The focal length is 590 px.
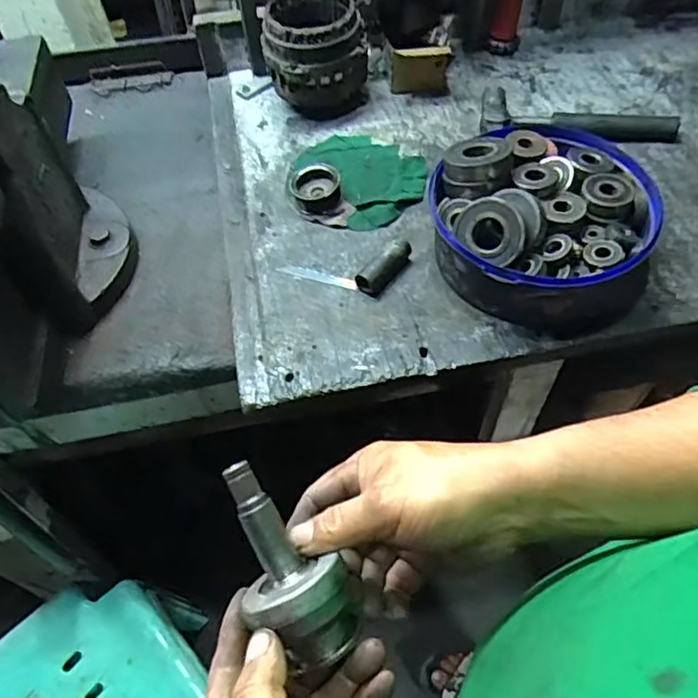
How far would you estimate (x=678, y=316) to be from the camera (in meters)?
0.61

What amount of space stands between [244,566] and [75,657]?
56.2 cm

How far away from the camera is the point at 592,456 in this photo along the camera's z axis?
1.019 feet

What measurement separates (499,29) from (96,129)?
2.043ft

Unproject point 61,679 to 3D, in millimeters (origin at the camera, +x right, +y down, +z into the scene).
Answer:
(-372, 428, 763)

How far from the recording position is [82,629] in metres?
0.78

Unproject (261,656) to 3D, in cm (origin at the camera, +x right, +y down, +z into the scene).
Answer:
(-4.1, 14.4, 27.7)

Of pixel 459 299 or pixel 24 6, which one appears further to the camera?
pixel 24 6

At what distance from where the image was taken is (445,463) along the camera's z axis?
1.037ft

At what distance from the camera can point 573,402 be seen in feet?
3.62

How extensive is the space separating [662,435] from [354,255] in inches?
16.84

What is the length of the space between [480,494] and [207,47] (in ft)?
2.73

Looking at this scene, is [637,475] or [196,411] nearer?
[637,475]

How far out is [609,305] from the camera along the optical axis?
61.5 cm

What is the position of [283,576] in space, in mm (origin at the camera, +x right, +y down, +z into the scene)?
(-35, 121, 314)

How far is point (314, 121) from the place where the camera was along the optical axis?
2.686 feet

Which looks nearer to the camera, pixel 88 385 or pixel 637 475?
pixel 637 475

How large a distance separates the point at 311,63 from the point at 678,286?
20.22 inches

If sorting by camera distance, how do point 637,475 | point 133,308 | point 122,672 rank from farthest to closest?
point 122,672 > point 133,308 > point 637,475

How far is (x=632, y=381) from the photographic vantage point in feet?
3.58

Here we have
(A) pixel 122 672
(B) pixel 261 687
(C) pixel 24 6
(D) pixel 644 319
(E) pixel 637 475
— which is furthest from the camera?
(C) pixel 24 6

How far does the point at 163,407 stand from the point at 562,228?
47.2 cm

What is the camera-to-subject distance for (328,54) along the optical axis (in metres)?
0.75
